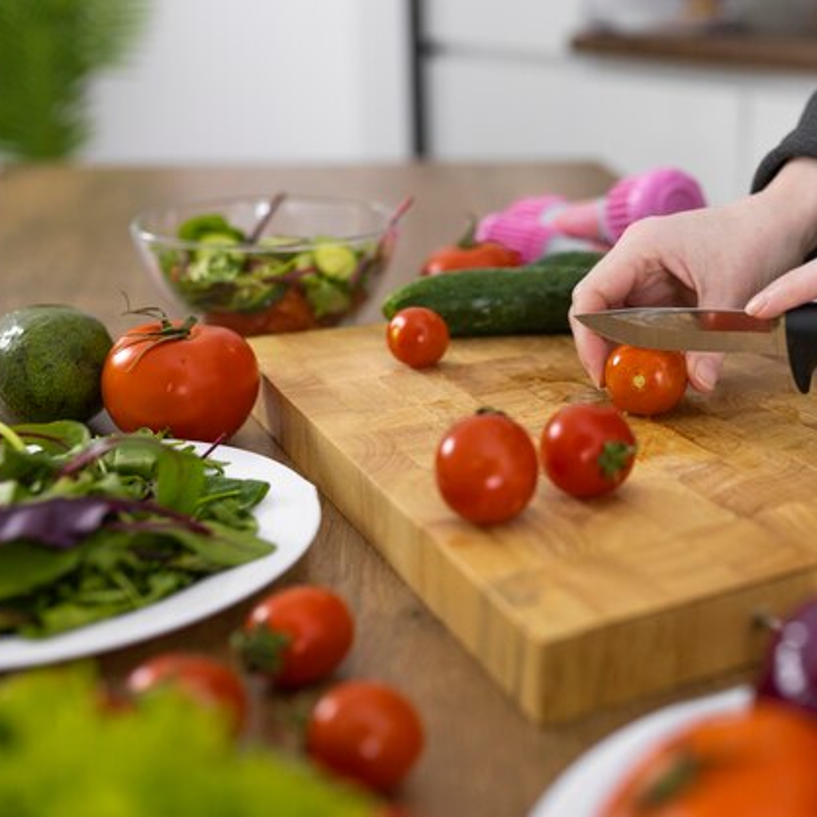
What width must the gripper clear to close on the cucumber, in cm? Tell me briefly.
For the cucumber, the width is 3.3 cm.

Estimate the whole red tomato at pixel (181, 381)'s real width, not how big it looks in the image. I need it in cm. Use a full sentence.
A grasp on the whole red tomato at pixel (181, 381) requires a jaw opening of about 6.9 cm.

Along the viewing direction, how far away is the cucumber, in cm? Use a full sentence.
The range from the camera to the cucumber is 98.1 cm.

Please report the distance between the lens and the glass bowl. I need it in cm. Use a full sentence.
As far as I can tell, the glass bowl is 101.9 cm from the camera.

